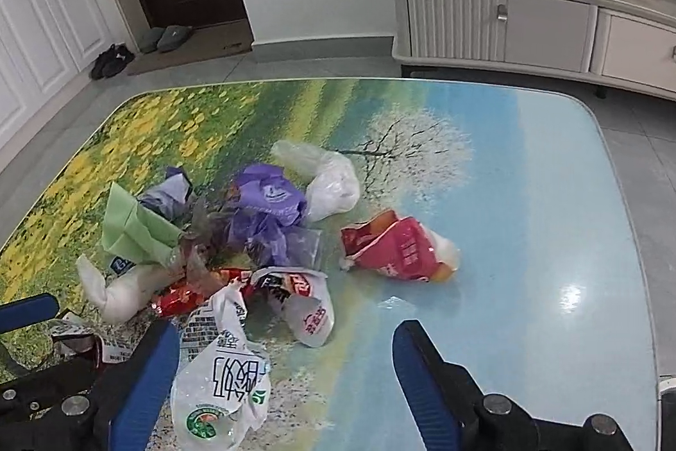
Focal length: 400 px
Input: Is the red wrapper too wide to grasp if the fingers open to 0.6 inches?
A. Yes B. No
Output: A
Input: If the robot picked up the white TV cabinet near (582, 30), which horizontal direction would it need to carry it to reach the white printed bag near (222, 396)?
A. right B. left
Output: B
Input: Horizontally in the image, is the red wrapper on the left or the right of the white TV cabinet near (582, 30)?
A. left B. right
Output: A
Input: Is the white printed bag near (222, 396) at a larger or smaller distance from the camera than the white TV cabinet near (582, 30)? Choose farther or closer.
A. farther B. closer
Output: B
